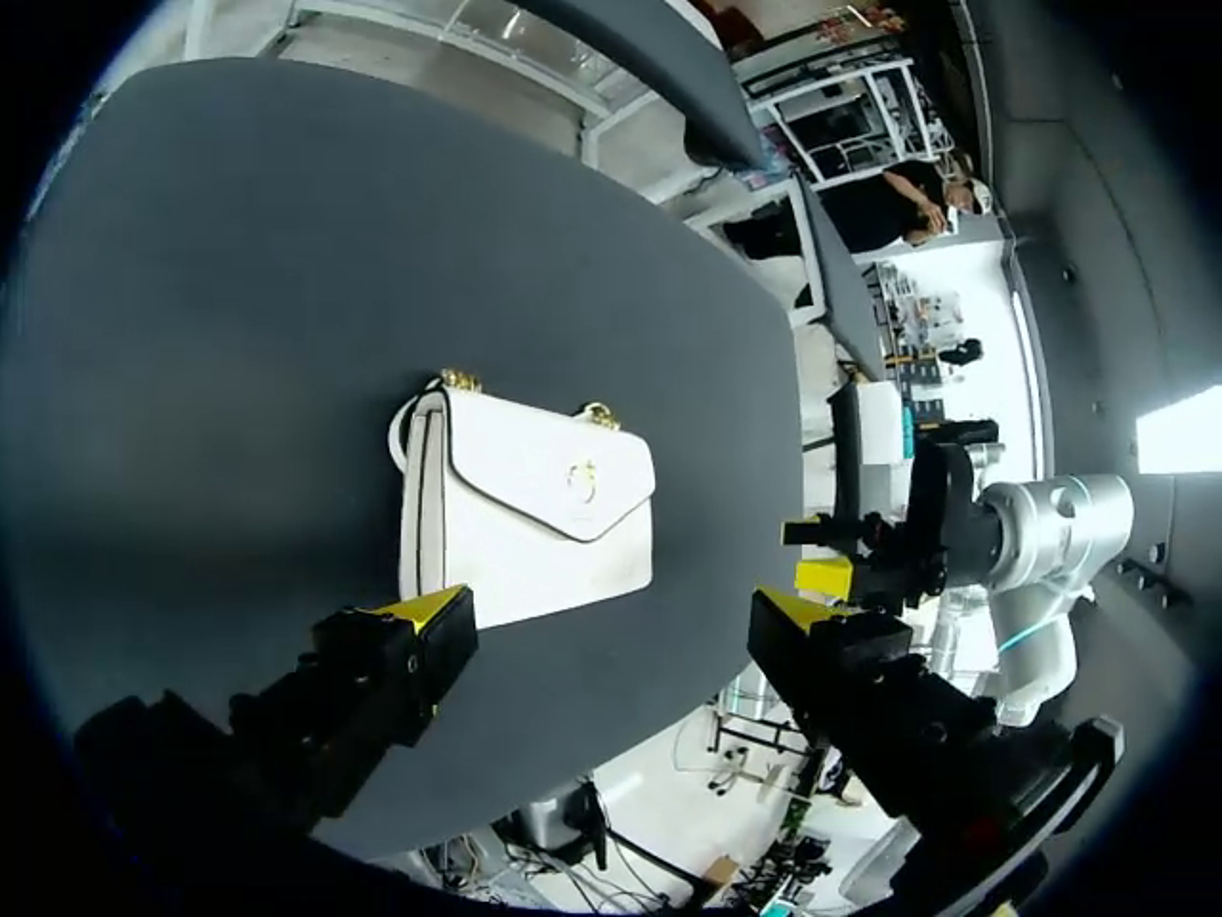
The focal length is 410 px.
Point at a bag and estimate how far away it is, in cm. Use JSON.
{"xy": [518, 503], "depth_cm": 22.1}
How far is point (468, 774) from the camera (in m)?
0.249
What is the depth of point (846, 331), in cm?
135.3
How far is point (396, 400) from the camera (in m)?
0.247
